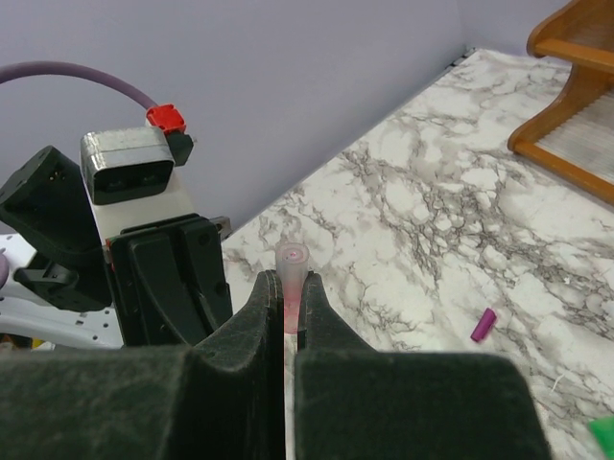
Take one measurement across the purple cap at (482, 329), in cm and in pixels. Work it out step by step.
True size ≈ 4.3 cm
Edge pixels: (475, 342), (493, 310)
Size in the image = √((493 − 475)² + (342 − 310)²) = 37 px
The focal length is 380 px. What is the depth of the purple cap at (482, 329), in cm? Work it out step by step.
Distance = focal length × true size ÷ size in the image = 380 × 4.3 ÷ 37 = 44.2 cm
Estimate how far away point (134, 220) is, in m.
0.22
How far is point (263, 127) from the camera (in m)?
0.72
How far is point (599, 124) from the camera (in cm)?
53.7
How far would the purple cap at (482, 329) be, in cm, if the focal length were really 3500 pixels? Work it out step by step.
Distance = focal length × true size ÷ size in the image = 3500 × 4.3 ÷ 37 = 406.8 cm
